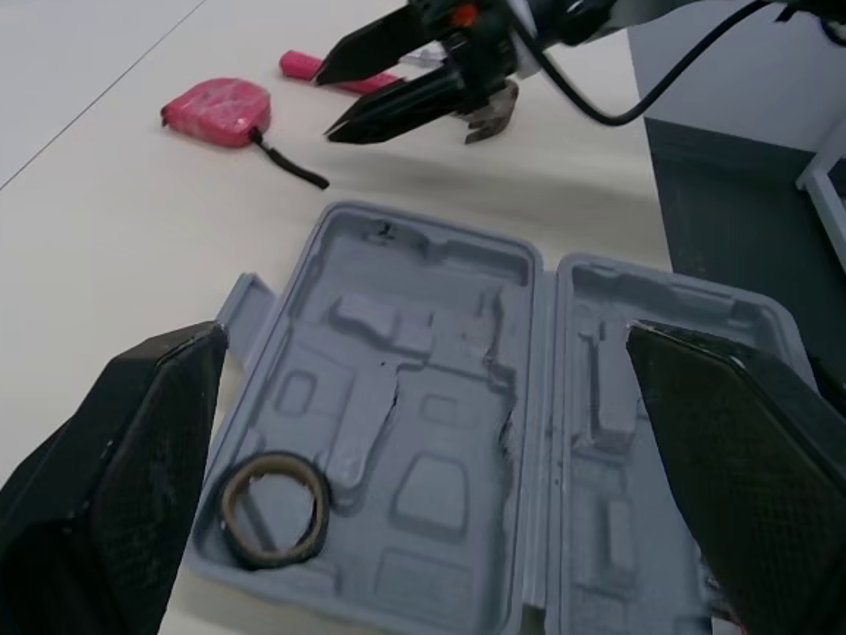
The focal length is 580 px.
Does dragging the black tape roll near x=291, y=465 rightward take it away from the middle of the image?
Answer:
No
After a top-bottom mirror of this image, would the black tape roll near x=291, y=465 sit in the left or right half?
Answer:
Left
